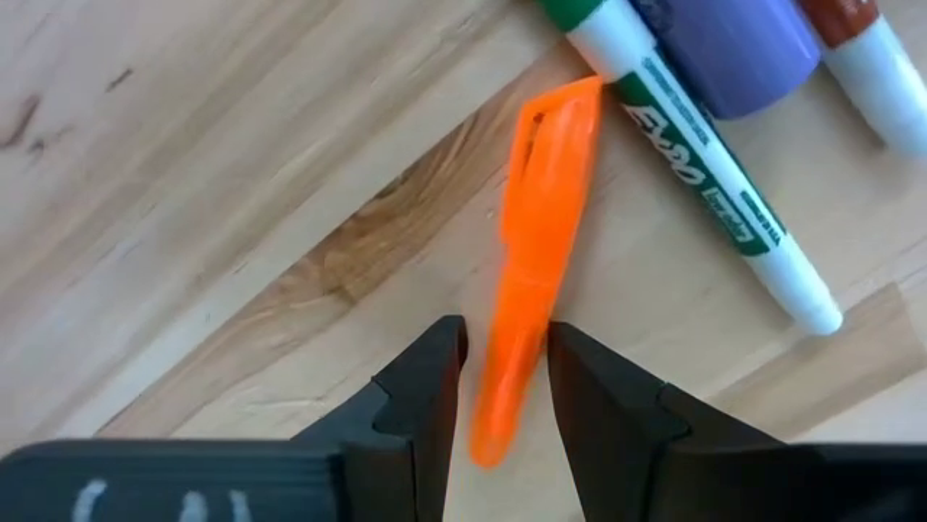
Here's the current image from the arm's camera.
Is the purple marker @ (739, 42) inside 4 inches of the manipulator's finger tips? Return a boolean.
True
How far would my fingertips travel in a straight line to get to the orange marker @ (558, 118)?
Roughly 5.7 centimeters.
